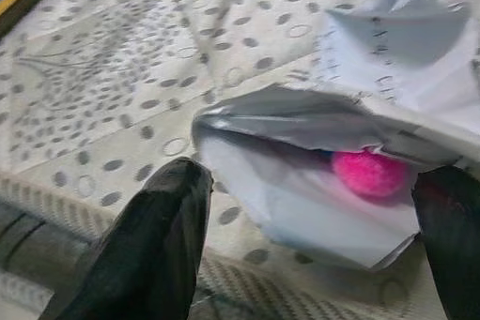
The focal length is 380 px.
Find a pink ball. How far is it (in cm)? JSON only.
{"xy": [369, 173], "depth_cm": 10.4}
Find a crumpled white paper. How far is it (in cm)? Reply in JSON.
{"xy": [358, 142], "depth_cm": 10.3}
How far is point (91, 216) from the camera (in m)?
0.14
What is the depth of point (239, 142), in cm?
10.9
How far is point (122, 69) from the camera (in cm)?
19.0
